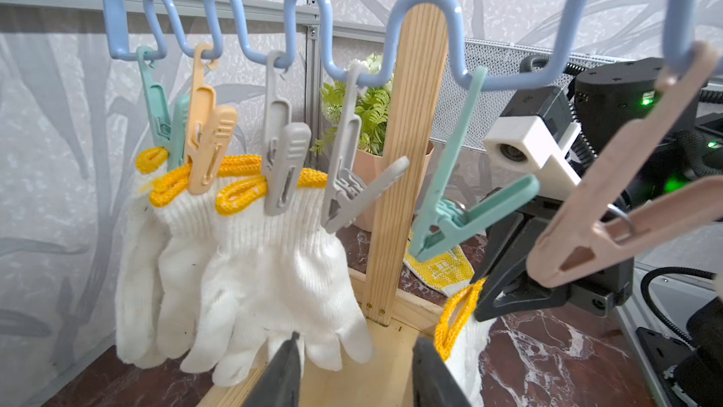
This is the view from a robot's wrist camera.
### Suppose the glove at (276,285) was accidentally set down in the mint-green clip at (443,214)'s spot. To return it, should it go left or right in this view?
left

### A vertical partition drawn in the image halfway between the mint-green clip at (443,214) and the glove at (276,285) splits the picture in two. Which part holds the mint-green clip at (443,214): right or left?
right

